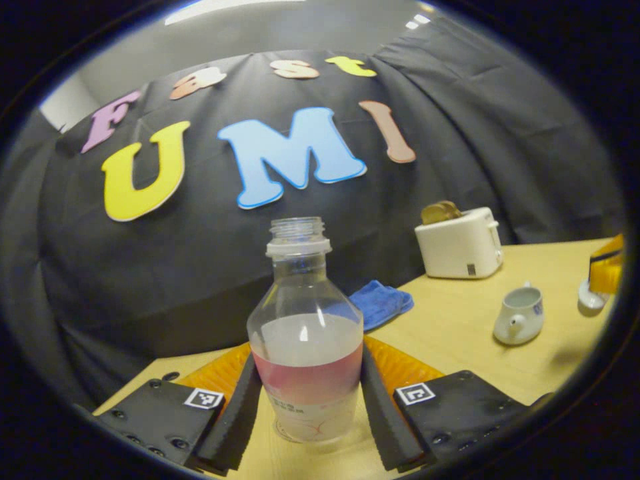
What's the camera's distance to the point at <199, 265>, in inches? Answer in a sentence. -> The z-distance from the camera to the point at <199, 265> is 18.0 inches.
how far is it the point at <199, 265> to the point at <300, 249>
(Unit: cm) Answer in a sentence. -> Going straight from the point at <199, 265> to the point at <300, 249> covers 45.6 centimetres.
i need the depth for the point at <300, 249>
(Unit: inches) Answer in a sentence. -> The camera is separated from the point at <300, 249> by 4.1 inches.
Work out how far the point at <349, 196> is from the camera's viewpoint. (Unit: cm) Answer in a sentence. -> From the viewpoint of this photo, the point at <349, 196> is 56.6 centimetres away.
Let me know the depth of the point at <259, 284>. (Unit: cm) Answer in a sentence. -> The distance from the camera to the point at <259, 284> is 48.9 centimetres.
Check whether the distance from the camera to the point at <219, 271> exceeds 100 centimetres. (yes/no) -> No.
